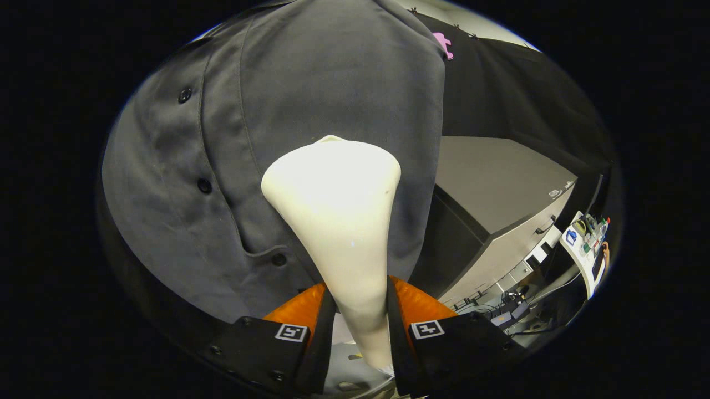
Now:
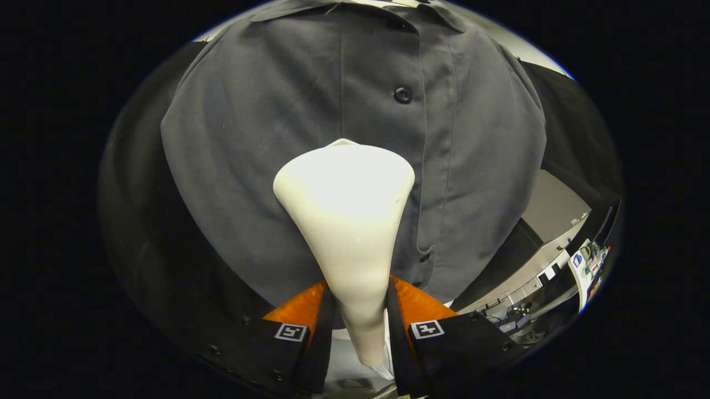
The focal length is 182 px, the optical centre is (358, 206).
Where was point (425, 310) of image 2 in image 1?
on the gripper
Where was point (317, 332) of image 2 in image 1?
on the gripper
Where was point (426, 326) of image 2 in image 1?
on the gripper
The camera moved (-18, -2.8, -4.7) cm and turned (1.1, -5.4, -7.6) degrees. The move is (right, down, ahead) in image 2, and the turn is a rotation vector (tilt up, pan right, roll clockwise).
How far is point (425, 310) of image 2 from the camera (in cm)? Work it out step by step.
Same point in image 1: it moves with the camera, so can't triangulate
Depth ≈ 8.5 cm
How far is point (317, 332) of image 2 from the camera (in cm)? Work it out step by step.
Same point in image 1: it moves with the camera, so can't triangulate
Depth ≈ 6.7 cm
